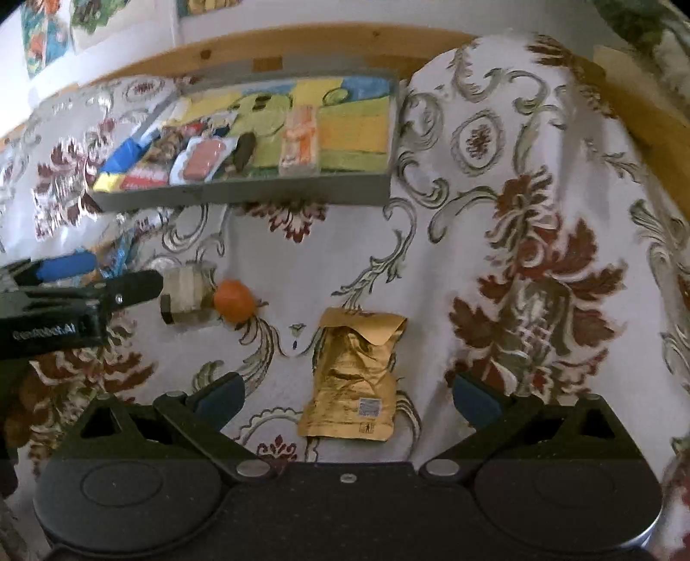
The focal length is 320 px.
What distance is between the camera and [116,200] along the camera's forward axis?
0.293m

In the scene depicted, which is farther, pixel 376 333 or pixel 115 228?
pixel 115 228

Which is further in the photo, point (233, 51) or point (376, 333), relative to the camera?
point (233, 51)

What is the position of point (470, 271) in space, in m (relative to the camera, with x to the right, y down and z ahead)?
(0.084, -0.018, 0.211)

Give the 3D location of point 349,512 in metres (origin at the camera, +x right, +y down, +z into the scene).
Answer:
(0.000, 0.036, 0.045)

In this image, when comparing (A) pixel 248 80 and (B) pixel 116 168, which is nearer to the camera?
(B) pixel 116 168

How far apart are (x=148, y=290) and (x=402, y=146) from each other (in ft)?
0.903

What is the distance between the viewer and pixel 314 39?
0.379 metres

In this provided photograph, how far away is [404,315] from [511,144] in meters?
0.168

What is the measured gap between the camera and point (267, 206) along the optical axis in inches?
11.34

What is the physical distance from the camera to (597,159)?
0.196 m

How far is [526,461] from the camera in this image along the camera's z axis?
53 millimetres

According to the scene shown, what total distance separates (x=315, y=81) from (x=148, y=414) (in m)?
0.464

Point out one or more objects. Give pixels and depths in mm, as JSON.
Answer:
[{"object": "floral-patterned white tablecloth", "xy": [539, 181], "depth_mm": 174}, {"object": "crumpled gold foil snack pouch", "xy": [356, 380], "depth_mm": 196}]

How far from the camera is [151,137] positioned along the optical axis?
1.168ft

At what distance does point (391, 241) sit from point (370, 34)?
1.185 ft

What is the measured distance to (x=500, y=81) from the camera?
0.817ft

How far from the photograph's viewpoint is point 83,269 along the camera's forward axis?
7.89 inches
